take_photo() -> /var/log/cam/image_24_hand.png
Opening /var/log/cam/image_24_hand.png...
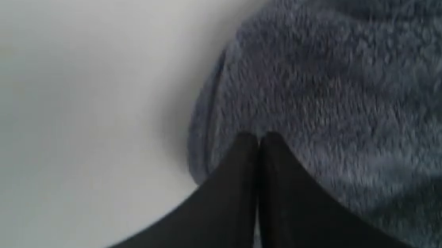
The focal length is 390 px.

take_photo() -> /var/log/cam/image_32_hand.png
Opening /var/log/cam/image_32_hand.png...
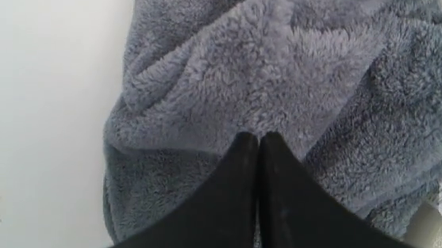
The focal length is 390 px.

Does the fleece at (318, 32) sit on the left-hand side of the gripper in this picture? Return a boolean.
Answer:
false
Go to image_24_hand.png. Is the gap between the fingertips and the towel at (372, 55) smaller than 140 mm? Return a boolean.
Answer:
true
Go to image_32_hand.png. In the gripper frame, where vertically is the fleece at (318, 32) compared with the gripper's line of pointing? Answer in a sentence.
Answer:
The fleece at (318, 32) is 35 mm up.
